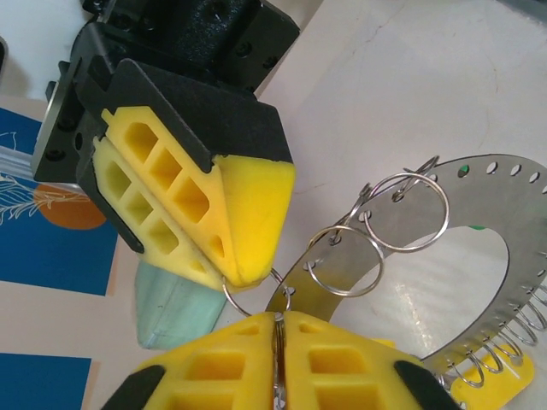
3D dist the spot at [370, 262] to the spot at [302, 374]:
54 mm
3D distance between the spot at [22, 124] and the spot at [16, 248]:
261 mm
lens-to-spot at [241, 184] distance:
92 mm
